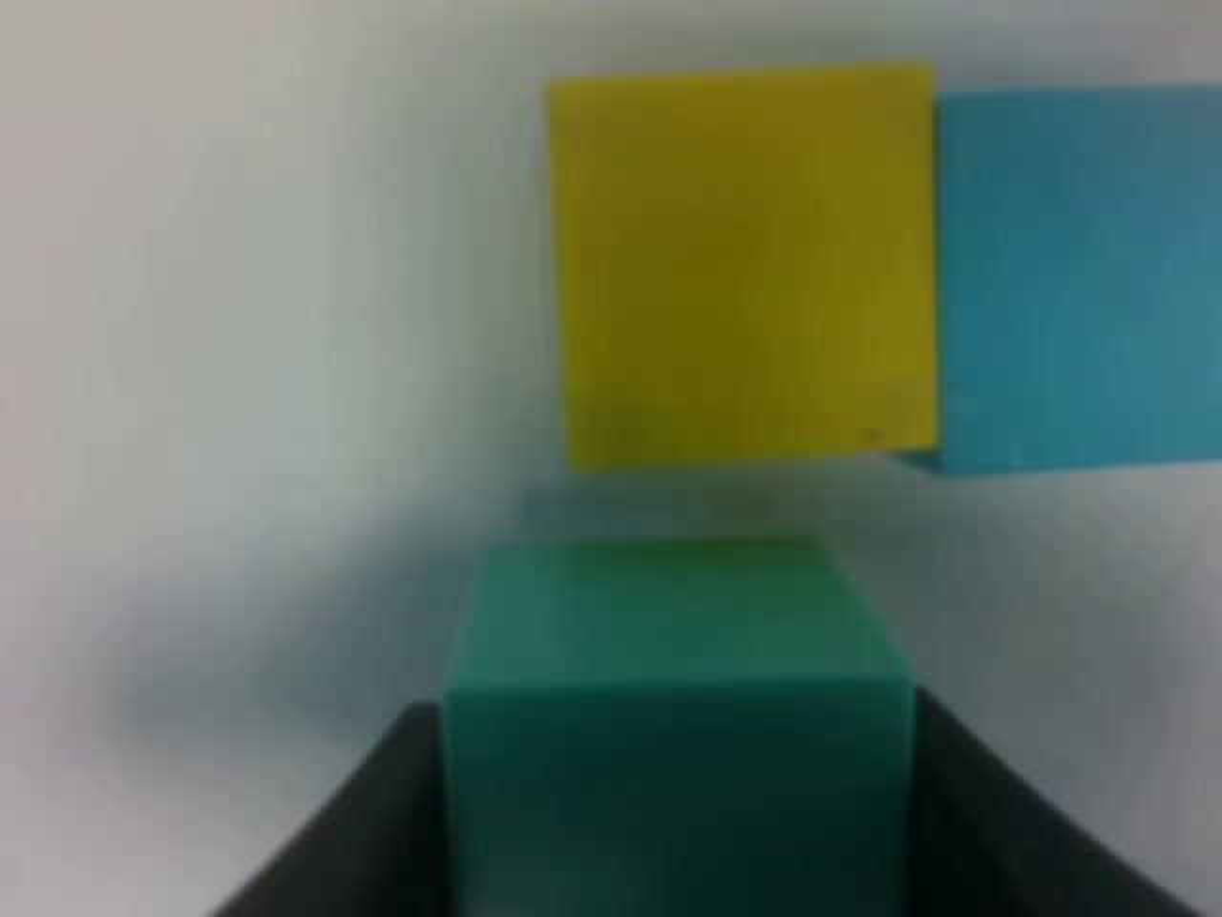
> Quick check: width of the yellow cube at pixel x=745, y=214?
39 mm.
> Estimate the real-world distance between the teal-green cube at pixel x=680, y=715 and the yellow cube at pixel x=745, y=214.
51 mm.
